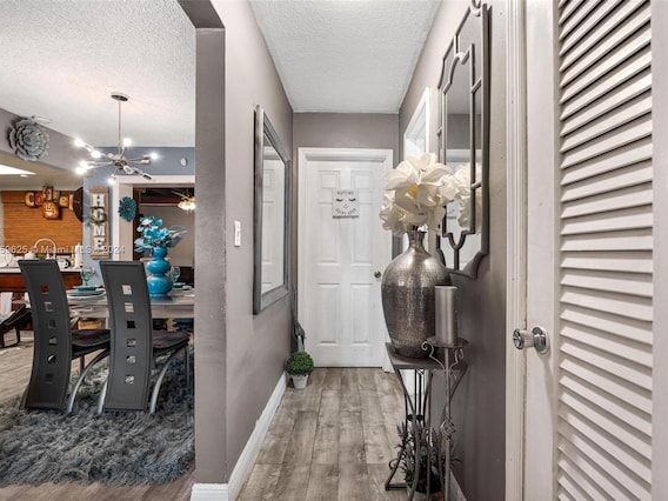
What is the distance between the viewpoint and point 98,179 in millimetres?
5243

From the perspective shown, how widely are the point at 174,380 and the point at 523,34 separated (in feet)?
11.0

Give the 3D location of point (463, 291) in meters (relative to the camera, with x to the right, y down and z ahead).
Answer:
(0.54, 0.17, 1.58)

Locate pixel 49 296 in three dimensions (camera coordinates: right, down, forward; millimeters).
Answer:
(-1916, 314, 2698)

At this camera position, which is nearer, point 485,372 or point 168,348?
point 485,372

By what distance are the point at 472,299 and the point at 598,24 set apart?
977 mm

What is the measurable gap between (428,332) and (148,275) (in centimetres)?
283

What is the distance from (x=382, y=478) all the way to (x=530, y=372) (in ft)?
4.12

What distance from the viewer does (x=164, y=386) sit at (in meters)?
3.13

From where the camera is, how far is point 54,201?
21.4ft

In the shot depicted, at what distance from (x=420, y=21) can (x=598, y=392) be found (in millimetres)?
2142

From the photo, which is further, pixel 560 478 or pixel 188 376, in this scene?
pixel 188 376

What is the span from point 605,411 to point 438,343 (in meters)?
0.59

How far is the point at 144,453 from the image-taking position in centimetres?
210

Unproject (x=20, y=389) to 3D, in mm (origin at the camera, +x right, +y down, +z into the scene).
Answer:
(-2457, 1095, 3144)

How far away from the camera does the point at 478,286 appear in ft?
4.59

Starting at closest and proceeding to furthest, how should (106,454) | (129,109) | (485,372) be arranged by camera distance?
(485,372), (106,454), (129,109)

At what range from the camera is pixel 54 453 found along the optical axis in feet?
6.96

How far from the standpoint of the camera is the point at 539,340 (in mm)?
889

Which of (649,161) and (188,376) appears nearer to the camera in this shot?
(649,161)

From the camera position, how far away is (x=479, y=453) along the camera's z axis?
1.35m

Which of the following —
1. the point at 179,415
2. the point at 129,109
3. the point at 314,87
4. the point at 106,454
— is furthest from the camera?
the point at 129,109

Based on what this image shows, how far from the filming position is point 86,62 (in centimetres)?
296
